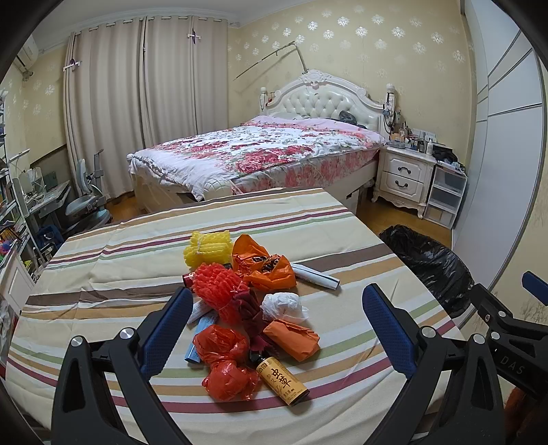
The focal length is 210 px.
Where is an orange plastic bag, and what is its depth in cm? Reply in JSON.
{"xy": [263, 271], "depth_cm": 25.8}
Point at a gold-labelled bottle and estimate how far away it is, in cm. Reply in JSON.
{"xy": [291, 391], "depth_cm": 14.0}
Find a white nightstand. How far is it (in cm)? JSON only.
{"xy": [404, 173], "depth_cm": 155.8}
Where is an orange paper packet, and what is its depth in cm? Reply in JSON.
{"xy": [297, 340], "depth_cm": 18.3}
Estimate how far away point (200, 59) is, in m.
2.164
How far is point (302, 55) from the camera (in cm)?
200.2
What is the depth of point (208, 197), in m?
0.605
